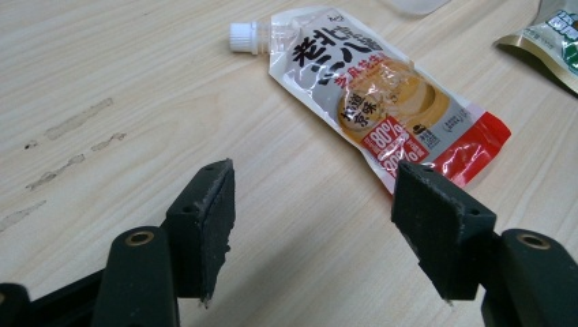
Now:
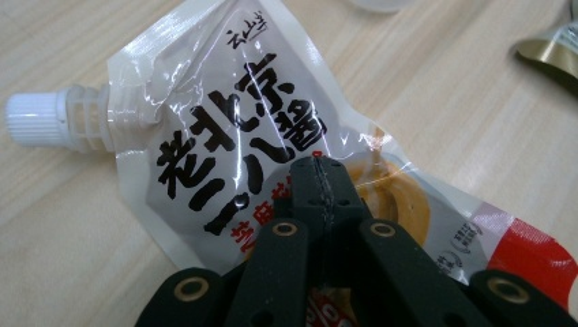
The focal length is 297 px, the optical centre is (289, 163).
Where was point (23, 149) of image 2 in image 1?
[218, 52]
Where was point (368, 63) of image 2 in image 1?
[407, 39]
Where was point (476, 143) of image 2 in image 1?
[471, 84]
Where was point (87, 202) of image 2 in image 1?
[250, 79]
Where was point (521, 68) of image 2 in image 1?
[500, 53]
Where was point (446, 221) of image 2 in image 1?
[452, 110]
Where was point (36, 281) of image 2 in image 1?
[222, 108]
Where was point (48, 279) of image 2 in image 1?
[229, 109]
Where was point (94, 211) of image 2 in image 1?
[253, 83]
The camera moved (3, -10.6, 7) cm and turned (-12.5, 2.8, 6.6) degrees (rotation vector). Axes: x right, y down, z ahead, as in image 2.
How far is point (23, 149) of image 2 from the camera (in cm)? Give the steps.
Same point in image 1: (218, 52)
Lens distortion: small
With the camera's turn undone = (218, 52) rotated by (12.5, -2.8, -6.6) degrees = (175, -21)
Disparity in y = -21 - 149 = -170 px
Pixels from centre = -21 - 163 = -184 px
Depth = (focal length · move down - pixels from centre · move ahead) / disparity = (297 · (-10.6) - (-184) · 7) / (-170) = (-3148.2 - (-1288)) / (-170) = -1860.2 / (-170) = 10.9 cm
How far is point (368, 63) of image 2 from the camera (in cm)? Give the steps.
Same point in image 1: (407, 39)
Lens distortion: small
With the camera's turn undone = (407, 39) rotated by (12.5, -2.8, -6.6) degrees = (384, -57)
Disparity in y = -57 - 63 = -120 px
Pixels from centre = -57 - 163 = -220 px
Depth = (focal length · move down - pixels from centre · move ahead) / disparity = (297 · (-10.6) - (-220) · 7) / (-120) = (-3148.2 - (-1540)) / (-120) = -1608.2 / (-120) = 13.4 cm
